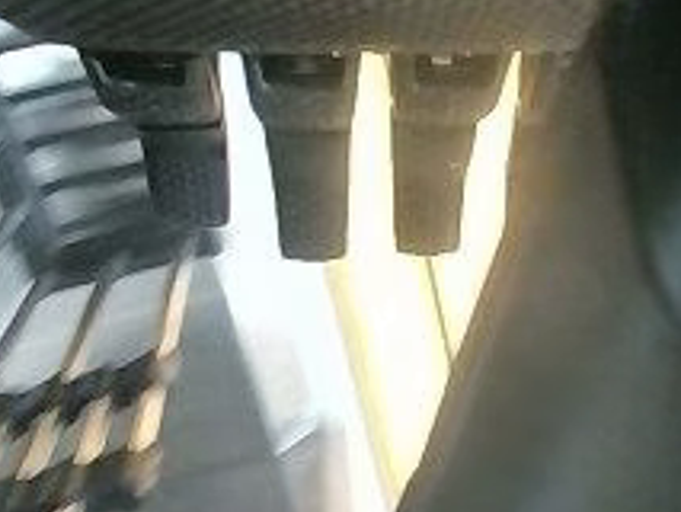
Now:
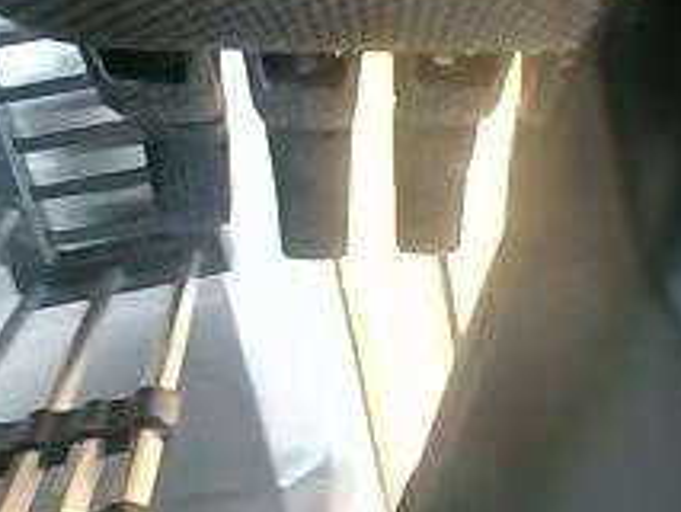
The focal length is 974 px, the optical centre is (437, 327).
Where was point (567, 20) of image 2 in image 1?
on the gripper
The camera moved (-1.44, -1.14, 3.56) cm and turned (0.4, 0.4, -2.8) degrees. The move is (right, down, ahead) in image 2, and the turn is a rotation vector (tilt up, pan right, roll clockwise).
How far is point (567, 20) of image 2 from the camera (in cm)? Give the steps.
In image 1: it moves with the camera, so can't triangulate
Depth ≈ 7.9 cm
